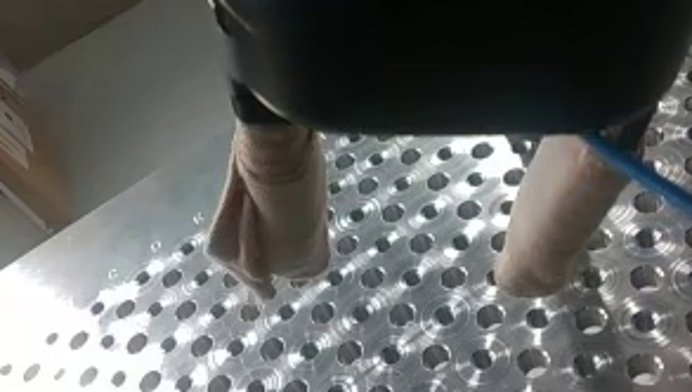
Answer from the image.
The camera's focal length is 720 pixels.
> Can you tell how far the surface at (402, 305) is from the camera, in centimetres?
22.4 centimetres
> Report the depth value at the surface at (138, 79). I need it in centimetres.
190.8 centimetres
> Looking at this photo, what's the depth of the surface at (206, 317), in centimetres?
25.5 centimetres
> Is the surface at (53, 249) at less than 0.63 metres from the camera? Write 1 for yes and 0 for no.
1
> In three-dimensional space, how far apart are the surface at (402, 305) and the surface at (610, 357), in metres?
0.065 metres
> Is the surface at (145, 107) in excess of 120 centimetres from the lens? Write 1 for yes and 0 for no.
1
